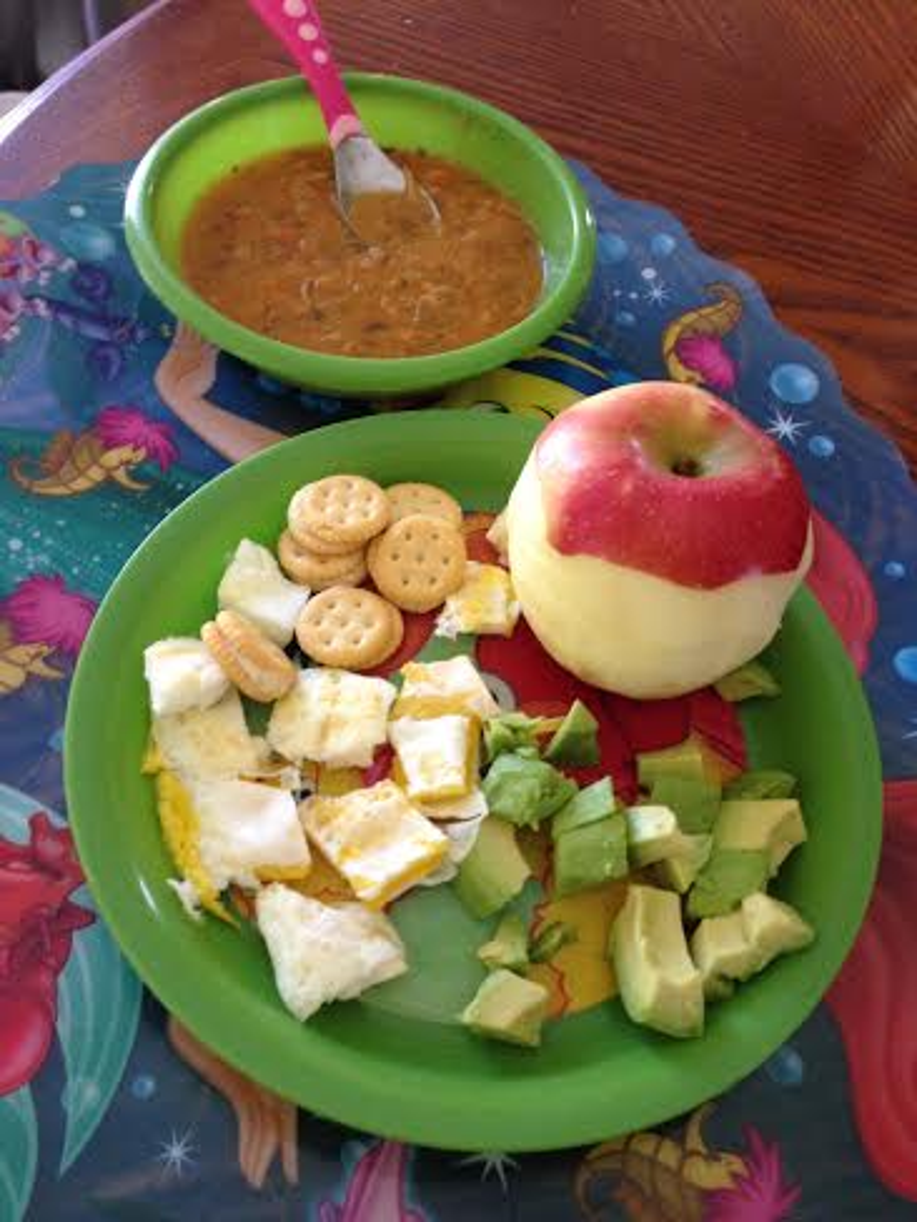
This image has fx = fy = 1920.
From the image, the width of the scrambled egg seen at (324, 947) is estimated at 36 mm.
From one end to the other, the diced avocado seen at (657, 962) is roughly 38 mm.
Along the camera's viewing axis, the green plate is 469 mm out.
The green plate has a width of 197 mm.
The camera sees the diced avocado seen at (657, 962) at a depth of 467 mm.
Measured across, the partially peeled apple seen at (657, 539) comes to 79 mm.
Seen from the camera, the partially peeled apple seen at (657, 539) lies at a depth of 484 mm.
